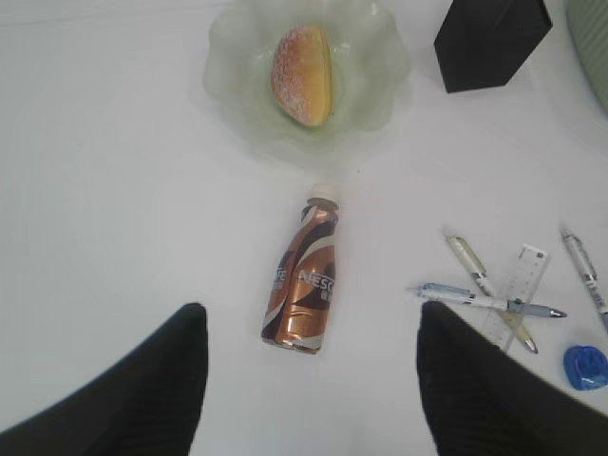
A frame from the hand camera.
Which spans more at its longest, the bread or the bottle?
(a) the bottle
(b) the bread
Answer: a
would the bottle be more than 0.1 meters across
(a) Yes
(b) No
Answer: b
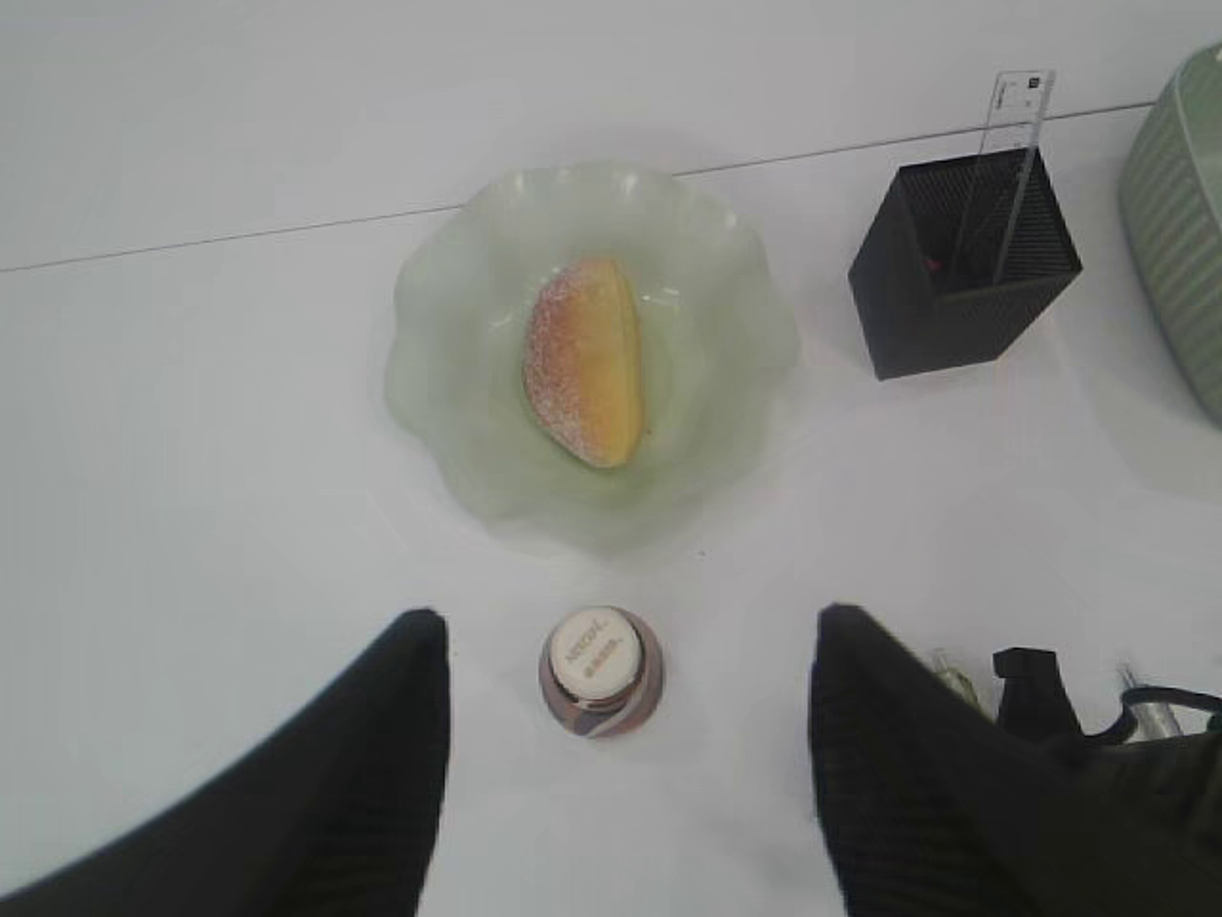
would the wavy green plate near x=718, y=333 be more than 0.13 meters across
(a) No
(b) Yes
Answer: b
